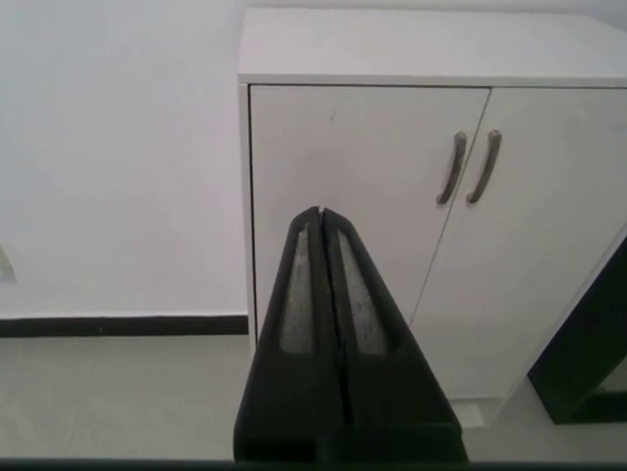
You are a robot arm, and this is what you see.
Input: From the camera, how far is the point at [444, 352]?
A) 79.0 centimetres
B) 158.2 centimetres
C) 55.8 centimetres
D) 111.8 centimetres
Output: A) 79.0 centimetres
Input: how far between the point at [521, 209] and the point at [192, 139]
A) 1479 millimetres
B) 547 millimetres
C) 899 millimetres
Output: B) 547 millimetres
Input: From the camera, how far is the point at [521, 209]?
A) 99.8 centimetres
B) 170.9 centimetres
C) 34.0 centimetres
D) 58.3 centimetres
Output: D) 58.3 centimetres
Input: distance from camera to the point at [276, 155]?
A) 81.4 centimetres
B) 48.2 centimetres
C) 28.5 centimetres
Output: B) 48.2 centimetres
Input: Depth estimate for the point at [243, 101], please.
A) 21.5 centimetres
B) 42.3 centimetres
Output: B) 42.3 centimetres
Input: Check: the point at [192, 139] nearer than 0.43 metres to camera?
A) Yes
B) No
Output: B) No
